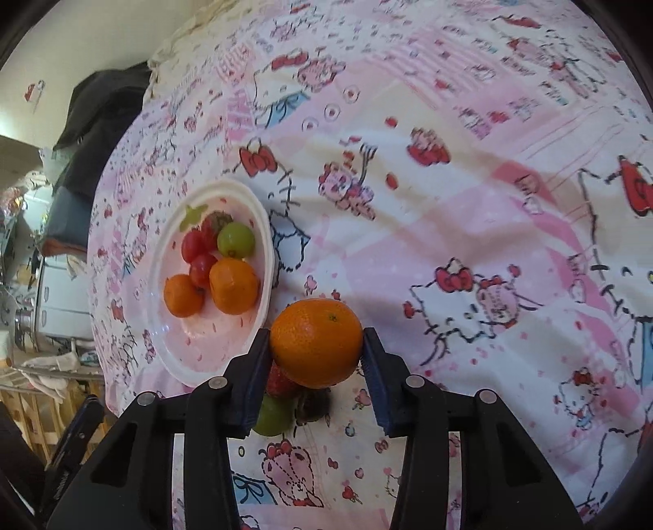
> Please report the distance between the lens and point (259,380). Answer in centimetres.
8.3
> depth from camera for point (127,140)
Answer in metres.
0.442
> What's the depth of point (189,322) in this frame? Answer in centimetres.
24.1
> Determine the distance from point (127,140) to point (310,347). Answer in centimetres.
69.6
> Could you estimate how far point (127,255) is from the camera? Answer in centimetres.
30.2
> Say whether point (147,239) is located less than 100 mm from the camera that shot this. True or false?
false
